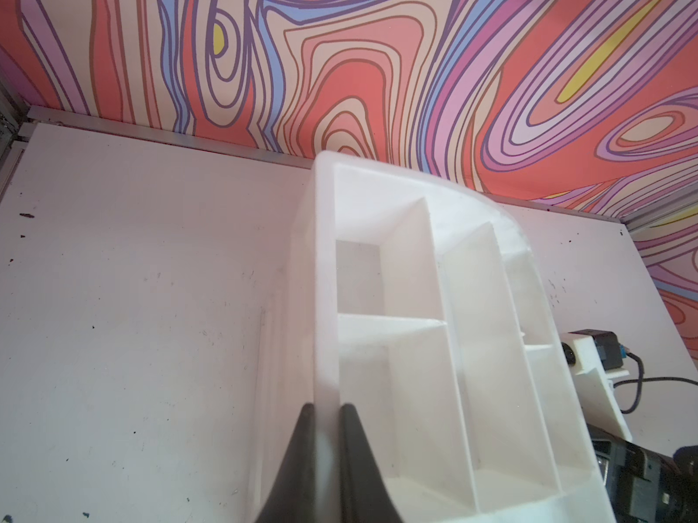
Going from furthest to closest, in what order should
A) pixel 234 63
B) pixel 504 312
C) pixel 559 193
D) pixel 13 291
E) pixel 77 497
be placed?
pixel 559 193, pixel 234 63, pixel 13 291, pixel 77 497, pixel 504 312

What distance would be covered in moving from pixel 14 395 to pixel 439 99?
1.909 ft

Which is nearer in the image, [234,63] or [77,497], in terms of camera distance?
[77,497]

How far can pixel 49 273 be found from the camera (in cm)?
28.8

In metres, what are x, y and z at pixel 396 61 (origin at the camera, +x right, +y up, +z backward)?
(0.060, 0.241, -0.380)

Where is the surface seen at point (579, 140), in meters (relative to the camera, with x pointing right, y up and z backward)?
(0.390, 0.194, -0.531)

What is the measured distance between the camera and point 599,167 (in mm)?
596

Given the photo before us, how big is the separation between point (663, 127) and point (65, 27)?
2.833ft

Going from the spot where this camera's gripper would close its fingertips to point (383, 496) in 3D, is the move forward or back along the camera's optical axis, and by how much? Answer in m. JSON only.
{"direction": "back", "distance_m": 0.033}

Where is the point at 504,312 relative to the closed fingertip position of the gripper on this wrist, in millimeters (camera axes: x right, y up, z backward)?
(105, 19, -100)

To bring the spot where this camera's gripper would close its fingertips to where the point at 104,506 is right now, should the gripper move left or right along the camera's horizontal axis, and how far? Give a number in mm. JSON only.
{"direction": "left", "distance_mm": 208}

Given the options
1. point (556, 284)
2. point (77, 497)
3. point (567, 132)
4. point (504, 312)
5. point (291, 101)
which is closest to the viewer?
point (504, 312)

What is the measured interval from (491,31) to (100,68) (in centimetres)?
48.1

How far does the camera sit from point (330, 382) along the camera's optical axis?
0.100 metres

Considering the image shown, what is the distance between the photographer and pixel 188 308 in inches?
12.84

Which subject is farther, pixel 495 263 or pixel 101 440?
pixel 101 440

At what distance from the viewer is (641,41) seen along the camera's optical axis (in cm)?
39.4

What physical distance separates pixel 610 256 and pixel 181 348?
0.814m

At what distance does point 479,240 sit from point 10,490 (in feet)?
1.381

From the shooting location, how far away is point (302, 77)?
379 mm

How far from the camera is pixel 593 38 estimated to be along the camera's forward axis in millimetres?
385

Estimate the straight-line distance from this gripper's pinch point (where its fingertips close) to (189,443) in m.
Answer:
0.269

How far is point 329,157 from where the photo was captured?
15.0cm

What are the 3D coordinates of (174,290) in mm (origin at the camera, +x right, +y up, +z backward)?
(-205, -32, -327)

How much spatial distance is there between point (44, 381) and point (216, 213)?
0.236 m

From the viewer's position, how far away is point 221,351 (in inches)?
12.72

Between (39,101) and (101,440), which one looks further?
(39,101)
